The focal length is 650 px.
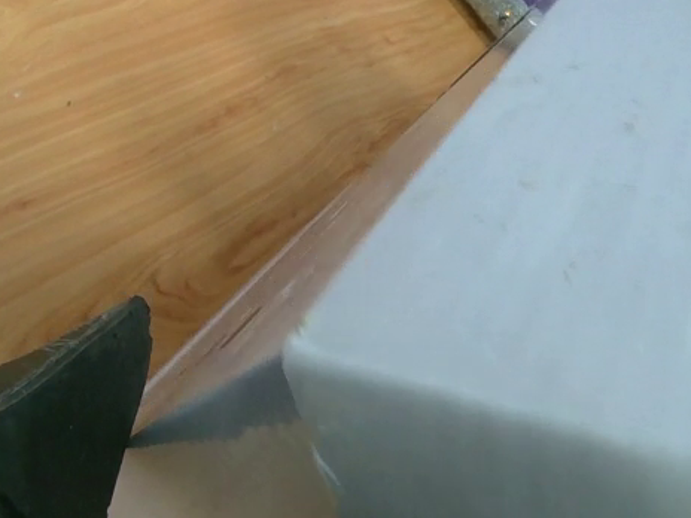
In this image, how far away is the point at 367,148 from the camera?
0.465m

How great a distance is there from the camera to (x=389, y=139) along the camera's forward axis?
0.481 m

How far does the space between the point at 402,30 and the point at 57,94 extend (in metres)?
0.296

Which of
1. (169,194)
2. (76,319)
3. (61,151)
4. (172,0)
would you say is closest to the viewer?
(76,319)

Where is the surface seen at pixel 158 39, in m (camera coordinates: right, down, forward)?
(-0.120, -0.141, 0.407)

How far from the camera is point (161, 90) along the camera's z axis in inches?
15.50

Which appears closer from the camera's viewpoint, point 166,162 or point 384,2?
point 166,162

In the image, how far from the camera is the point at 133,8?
16.02 inches

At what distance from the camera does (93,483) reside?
0.113 metres

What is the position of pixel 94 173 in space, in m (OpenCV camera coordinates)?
(-0.138, -0.047, 0.351)

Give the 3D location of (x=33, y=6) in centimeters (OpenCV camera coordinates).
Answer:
(-18.3, -14.8, 37.0)

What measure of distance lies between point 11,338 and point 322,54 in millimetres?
295

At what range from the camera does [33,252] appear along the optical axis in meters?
0.319

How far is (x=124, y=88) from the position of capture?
38.1 cm

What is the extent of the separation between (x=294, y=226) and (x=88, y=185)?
4.87 inches

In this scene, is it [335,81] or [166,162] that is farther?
[335,81]

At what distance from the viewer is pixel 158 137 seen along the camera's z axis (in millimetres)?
380

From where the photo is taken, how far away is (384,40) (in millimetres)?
521

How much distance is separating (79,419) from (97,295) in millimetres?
236

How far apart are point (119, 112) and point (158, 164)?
38mm

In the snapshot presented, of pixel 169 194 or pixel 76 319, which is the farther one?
pixel 169 194

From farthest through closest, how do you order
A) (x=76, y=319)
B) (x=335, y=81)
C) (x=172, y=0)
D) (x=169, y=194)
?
1. (x=335, y=81)
2. (x=172, y=0)
3. (x=169, y=194)
4. (x=76, y=319)

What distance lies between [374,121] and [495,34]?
0.191 m
